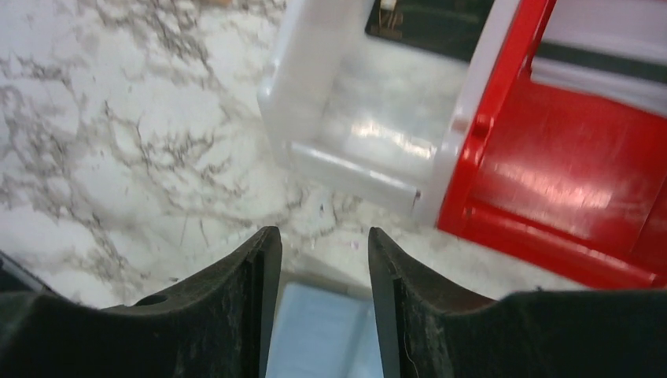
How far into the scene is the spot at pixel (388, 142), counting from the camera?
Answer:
It's about 253 millimetres away.
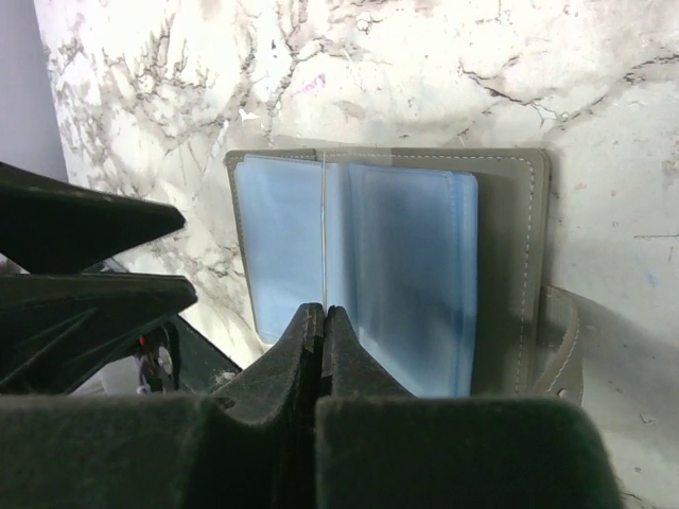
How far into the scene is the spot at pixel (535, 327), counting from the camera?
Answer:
It's about 141 millimetres away.
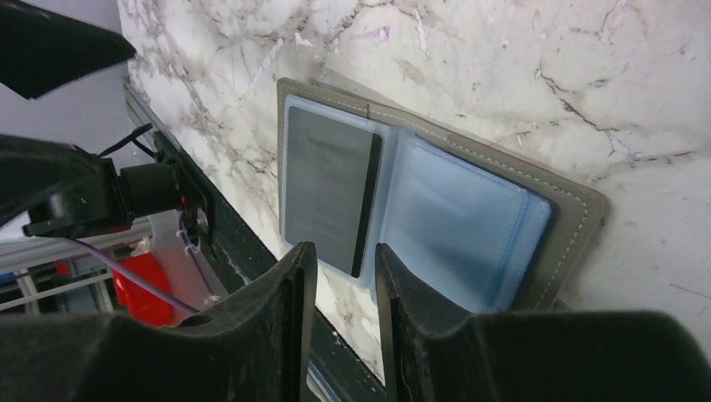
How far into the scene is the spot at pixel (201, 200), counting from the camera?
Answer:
It's about 406 millimetres away.
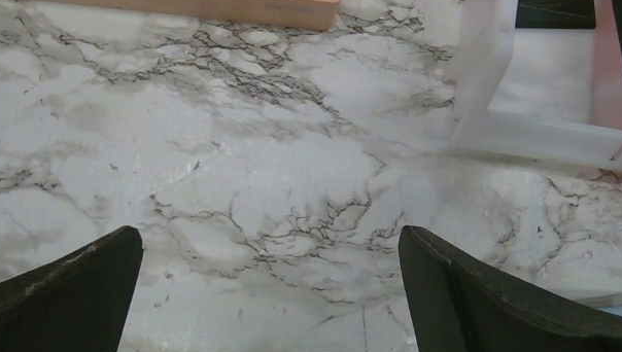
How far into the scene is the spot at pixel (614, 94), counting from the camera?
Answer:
It's about 320 millimetres away.
